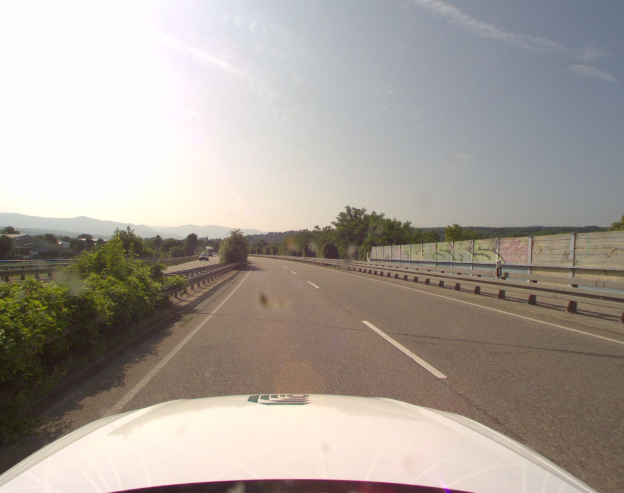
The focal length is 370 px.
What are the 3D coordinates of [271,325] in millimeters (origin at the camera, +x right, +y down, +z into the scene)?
(-905, 1660, 7922)

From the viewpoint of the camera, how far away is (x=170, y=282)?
1019cm

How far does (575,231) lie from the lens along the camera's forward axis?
13.1 metres

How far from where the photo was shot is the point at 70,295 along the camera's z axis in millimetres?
4757

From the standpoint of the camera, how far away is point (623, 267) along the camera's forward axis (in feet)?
37.4

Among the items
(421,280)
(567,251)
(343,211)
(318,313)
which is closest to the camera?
(318,313)

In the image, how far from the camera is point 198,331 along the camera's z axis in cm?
726

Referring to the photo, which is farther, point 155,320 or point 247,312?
point 247,312

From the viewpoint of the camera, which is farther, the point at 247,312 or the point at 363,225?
the point at 363,225

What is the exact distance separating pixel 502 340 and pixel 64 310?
262 inches

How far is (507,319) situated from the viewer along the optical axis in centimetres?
873

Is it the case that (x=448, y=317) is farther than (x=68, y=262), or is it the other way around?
(x=448, y=317)

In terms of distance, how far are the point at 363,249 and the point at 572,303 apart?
2823 centimetres

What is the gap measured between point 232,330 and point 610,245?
37.3 feet

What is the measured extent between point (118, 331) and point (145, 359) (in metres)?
1.90

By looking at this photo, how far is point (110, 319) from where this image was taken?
581 cm

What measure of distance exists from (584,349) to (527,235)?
10.5m

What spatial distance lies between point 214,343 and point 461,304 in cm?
741

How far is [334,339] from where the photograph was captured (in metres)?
6.65

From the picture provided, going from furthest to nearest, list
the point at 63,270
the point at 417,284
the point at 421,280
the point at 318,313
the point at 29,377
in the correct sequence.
1. the point at 421,280
2. the point at 417,284
3. the point at 318,313
4. the point at 63,270
5. the point at 29,377

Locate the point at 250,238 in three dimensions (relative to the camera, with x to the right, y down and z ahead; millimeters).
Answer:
(-6480, -797, 37597)

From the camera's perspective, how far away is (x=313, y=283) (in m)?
18.6

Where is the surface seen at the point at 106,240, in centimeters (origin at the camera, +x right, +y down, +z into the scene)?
(-497, -14, 855)
